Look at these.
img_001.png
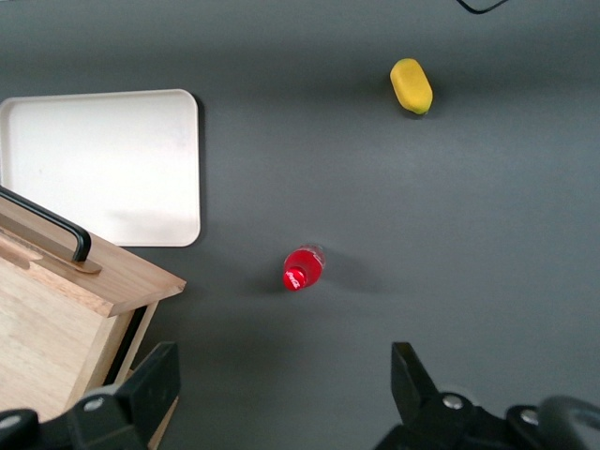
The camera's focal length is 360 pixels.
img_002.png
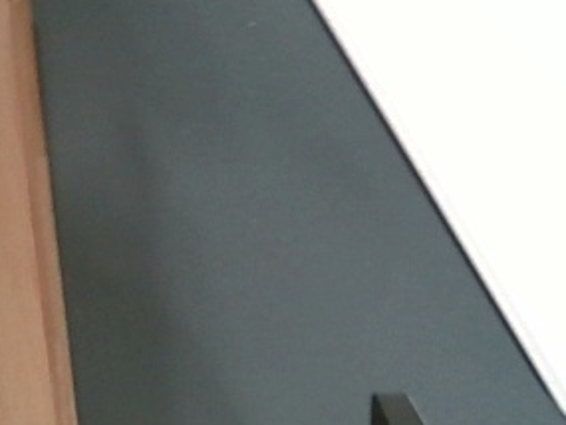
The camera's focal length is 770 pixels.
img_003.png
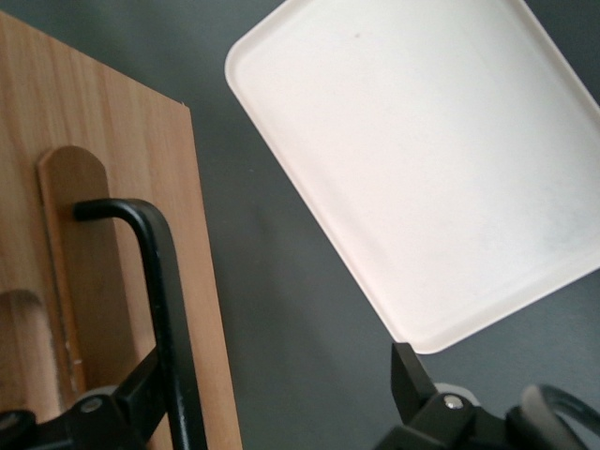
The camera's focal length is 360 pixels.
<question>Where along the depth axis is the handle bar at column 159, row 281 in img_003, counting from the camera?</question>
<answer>128 mm</answer>
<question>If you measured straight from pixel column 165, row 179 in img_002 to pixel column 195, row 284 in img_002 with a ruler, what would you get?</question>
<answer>60 mm</answer>
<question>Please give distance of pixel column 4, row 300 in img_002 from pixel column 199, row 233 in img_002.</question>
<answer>179 mm</answer>
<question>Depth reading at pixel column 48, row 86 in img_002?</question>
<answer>417 mm</answer>
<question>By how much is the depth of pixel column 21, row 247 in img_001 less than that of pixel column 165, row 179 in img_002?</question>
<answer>89 mm</answer>
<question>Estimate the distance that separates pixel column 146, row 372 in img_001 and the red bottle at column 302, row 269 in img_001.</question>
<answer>320 mm</answer>
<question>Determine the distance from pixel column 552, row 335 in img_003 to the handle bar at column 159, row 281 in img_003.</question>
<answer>383 mm</answer>
